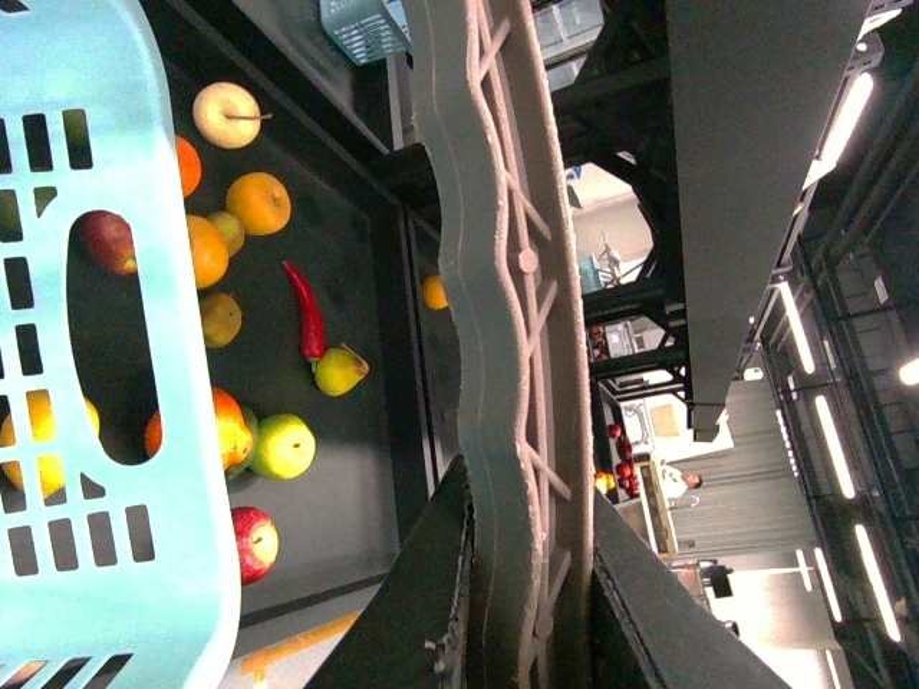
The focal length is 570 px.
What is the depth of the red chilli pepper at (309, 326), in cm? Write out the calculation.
Physical span ~ 13.8 cm
Edge pixels: (296, 269), (317, 360)
Apparent span = sqrt((317 - 296)**2 + (360 - 269)**2) = 93 px
Depth = focal length * physical span / apparent span = 570 * 13.8 / 93 = 84.6 cm
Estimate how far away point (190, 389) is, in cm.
23.6
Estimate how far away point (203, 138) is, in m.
0.728
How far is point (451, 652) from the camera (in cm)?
5.9
